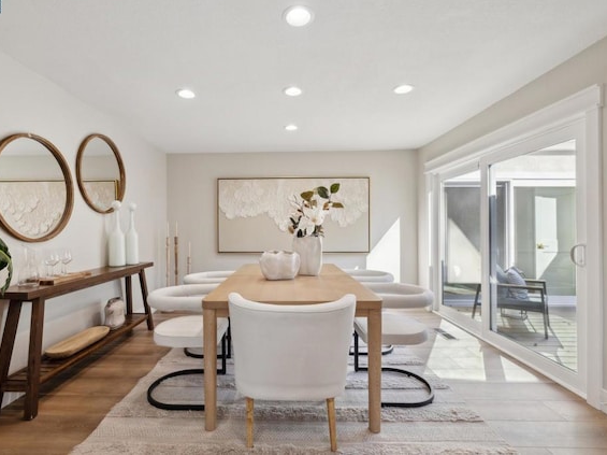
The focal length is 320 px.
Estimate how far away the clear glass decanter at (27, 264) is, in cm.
219.5
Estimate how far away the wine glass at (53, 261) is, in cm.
235.9
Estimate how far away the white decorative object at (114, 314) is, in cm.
297.5
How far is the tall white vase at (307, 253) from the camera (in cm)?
243.9
